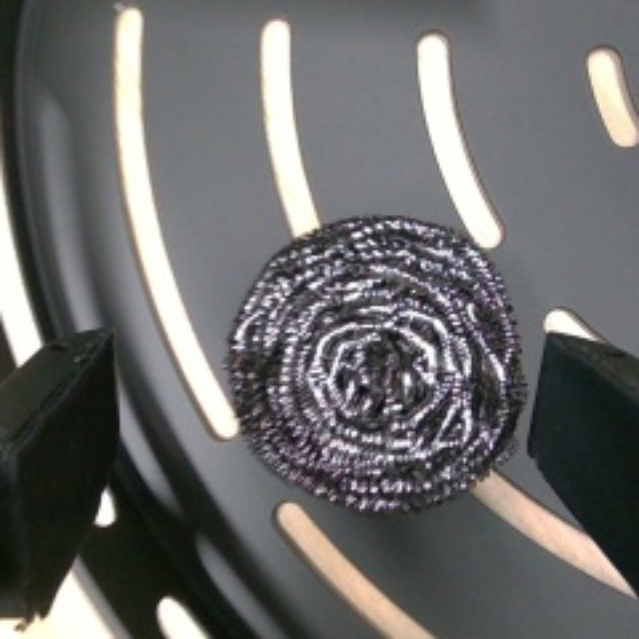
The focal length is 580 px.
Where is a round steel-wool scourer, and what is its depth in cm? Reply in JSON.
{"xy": [374, 360], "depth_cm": 10.5}
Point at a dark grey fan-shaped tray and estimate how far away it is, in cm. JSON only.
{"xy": [169, 198], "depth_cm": 15.1}
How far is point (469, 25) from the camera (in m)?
0.142
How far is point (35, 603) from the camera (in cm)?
7.0
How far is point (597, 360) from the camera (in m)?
0.084
